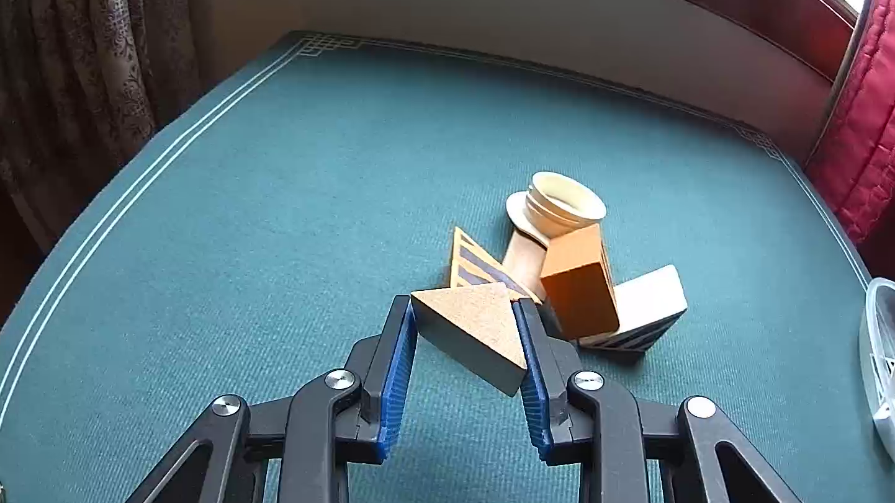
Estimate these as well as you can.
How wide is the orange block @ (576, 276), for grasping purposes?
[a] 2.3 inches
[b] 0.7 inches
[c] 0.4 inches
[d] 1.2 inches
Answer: d
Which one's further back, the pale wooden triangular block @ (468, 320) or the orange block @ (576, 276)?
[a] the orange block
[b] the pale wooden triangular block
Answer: a
